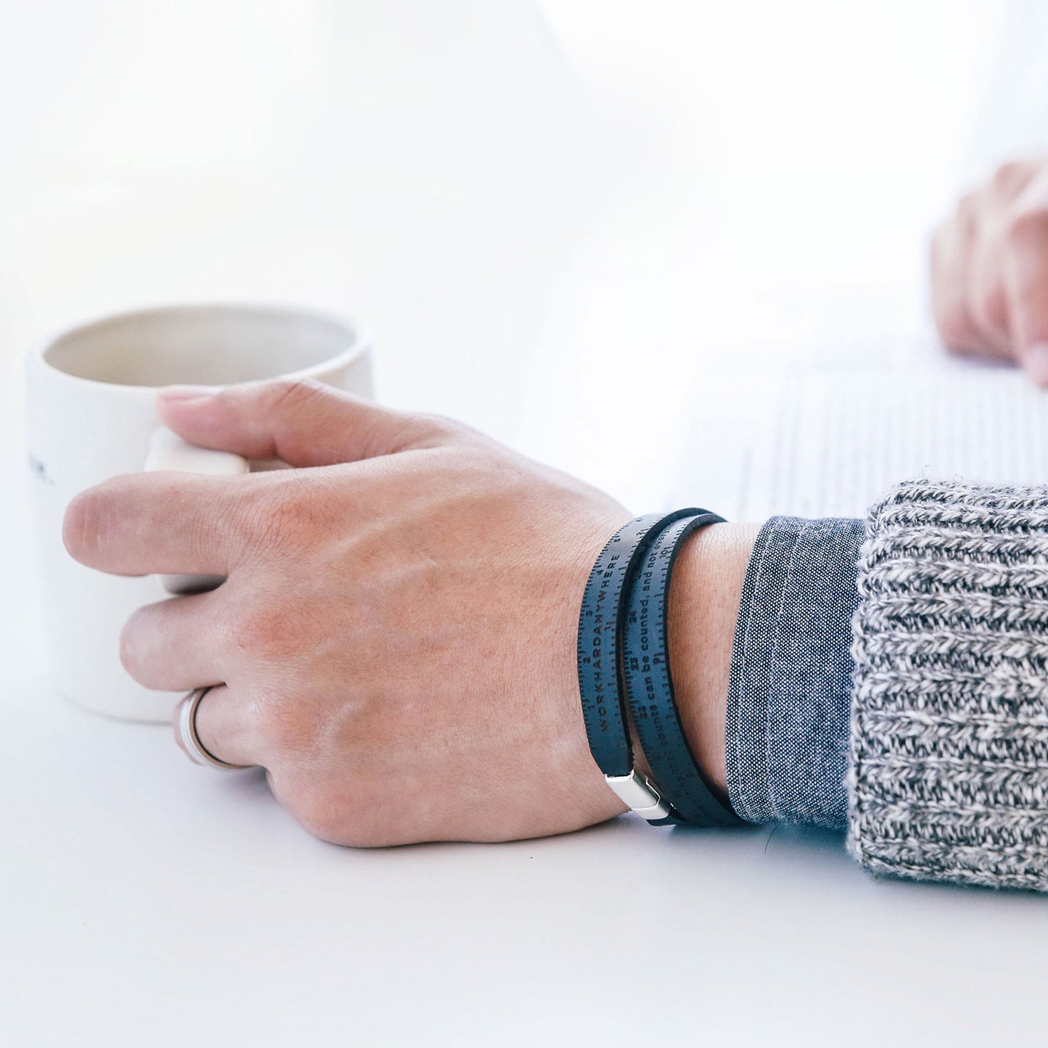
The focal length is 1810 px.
How much distance lies between the silver ring at pixel <192, 734> and the leather bracelet at pixel <659, 679>, point to point? Tell me briefly.
Answer:
Looks like 0.111 m.
How much length does the blue chambray shirt cuff at pixel <793, 674> have? Tell me briefly.
Answer:
Approximately 0.064 m.
distance camera the white ceramic mug at pixel <120, 437>
Tell me briefly.
Answer:
It's about 0.432 m away.
Please estimate the real-world length of the leather bracelet at pixel <659, 679>, taking its longest visible dimension. Tell me briefly.
Answer:
About 0.061 m, I think.
Estimate the actual length of the silver ring at pixel <192, 734>. Tell me briefly.
Answer:
I'd put the silver ring at pixel <192, 734> at 0.019 m.
What's the depth to the silver ring at pixel <192, 734>? Tell me briefly.
Answer:
It's 0.418 m away.
